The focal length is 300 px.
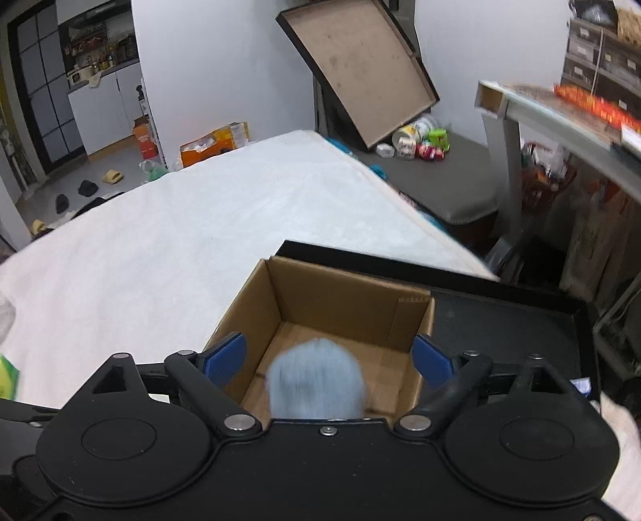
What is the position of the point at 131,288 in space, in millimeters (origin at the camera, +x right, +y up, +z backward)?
(-282, -34, -362)

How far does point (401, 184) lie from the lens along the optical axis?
0.559 meters

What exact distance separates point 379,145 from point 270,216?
367 mm

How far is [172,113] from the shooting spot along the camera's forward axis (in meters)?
1.168

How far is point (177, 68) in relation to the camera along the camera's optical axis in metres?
1.039

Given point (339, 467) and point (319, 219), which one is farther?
point (319, 219)

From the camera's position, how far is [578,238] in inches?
17.88

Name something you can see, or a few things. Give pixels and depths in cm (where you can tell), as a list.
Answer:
- dark glazed door (36, 92)
- grey bench (452, 180): 58.2 cm
- grey floor (104, 160): 178.2 cm
- white bed (180, 240): 43.0 cm

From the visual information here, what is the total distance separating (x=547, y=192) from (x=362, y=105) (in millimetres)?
453

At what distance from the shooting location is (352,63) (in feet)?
2.002

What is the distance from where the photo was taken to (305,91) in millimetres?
1422

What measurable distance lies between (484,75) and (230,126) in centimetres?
115.7

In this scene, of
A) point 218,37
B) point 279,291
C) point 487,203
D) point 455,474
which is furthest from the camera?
point 218,37

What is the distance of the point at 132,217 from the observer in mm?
490

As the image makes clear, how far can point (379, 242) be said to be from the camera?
0.402 m

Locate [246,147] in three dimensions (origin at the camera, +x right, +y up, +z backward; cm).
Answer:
(-19.2, 27.4, -64.5)

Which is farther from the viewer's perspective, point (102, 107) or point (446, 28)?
point (102, 107)

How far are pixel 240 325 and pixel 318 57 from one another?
61.5cm
